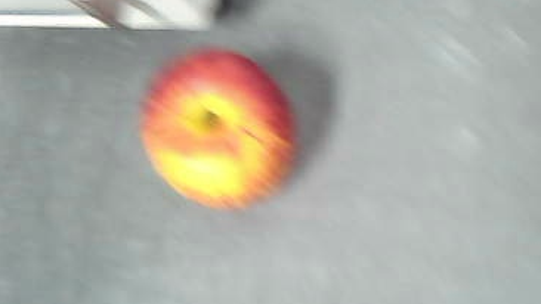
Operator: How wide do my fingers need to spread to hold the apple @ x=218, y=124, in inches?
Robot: 2.7
